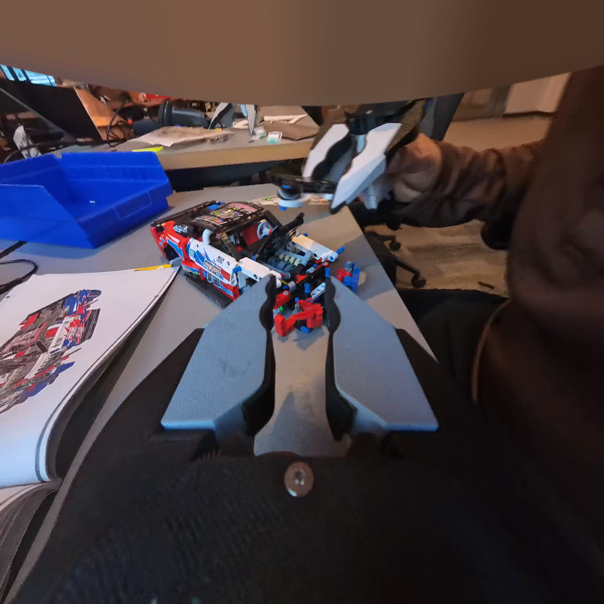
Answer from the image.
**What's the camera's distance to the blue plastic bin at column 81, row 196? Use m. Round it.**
0.59 m.

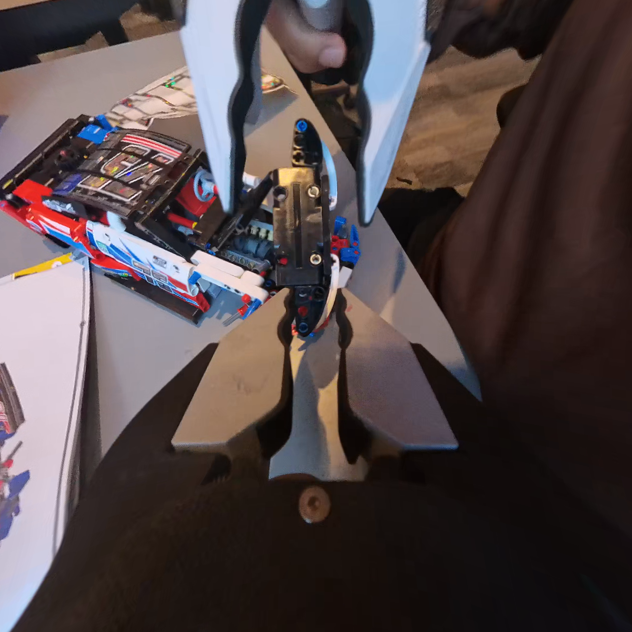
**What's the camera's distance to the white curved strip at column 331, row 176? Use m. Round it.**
0.14 m.

